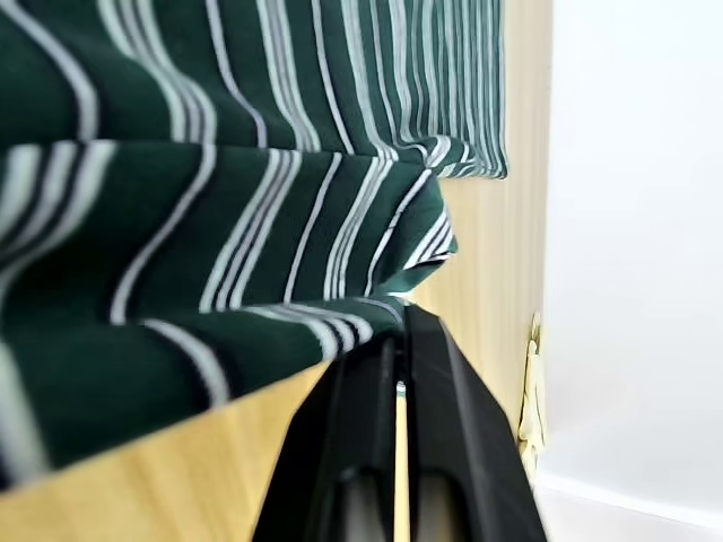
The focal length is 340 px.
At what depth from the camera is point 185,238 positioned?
0.289ft

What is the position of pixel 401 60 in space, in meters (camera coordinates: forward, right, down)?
(0.166, 0.017, -0.111)

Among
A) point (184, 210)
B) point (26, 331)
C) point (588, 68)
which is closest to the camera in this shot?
point (26, 331)

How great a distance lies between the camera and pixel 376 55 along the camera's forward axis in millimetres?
148

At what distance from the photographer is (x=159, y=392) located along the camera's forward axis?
7.4 cm

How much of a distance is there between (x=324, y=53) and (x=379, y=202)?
0.183ft

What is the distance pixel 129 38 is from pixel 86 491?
106mm

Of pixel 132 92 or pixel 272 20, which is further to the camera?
pixel 272 20

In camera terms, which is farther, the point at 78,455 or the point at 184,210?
the point at 184,210

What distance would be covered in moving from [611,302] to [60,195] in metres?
0.775

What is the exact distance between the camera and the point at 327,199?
0.119 metres

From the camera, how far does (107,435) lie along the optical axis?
0.069 m

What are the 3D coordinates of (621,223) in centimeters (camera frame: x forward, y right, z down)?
(59.5, 44.3, -11.6)

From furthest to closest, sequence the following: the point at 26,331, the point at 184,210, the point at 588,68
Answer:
the point at 588,68, the point at 184,210, the point at 26,331

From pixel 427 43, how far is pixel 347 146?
10.3 cm

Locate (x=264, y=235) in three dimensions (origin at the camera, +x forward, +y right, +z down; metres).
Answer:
(0.104, -0.031, -0.017)

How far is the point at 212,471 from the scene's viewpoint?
101 millimetres

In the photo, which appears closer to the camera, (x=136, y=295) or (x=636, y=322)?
(x=136, y=295)

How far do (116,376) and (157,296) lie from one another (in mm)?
22

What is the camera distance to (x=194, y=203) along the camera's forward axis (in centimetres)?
8.8

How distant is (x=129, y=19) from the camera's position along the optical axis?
0.075 m

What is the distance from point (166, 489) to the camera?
3.76 inches

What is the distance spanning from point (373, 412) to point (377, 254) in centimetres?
8.9
